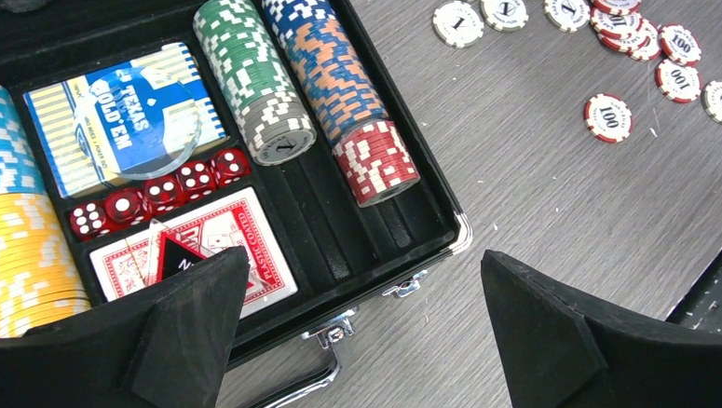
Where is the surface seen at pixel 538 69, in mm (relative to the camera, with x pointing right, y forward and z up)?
(138, 307, 104)

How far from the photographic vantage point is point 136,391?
79 mm

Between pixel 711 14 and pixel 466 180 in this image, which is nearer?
pixel 466 180

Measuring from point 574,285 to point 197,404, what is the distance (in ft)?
0.82

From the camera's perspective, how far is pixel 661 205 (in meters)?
0.29

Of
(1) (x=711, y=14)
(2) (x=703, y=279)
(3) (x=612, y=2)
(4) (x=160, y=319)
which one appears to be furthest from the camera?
(1) (x=711, y=14)

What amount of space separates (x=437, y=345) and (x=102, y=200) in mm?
210

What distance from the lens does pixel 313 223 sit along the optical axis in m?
0.25

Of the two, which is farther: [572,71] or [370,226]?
[572,71]

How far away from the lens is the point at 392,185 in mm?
220

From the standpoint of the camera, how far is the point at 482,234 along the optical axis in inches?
10.65

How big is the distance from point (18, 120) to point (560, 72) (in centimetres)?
35.6

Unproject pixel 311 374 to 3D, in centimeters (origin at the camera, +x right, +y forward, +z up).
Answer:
(-2.9, 23.6, -10.1)

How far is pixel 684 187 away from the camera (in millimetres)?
300

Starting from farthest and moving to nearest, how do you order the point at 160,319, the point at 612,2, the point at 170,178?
the point at 612,2 > the point at 170,178 > the point at 160,319

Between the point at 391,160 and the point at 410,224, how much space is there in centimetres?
4.7

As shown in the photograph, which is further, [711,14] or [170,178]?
[711,14]

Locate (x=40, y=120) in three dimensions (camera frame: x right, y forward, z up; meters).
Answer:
(-0.174, 0.222, 0.045)

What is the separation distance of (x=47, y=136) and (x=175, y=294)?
18.5cm

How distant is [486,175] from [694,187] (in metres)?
0.17

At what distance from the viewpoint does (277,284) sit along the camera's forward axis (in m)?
0.22

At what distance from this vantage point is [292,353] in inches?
9.37

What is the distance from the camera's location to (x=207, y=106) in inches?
9.27
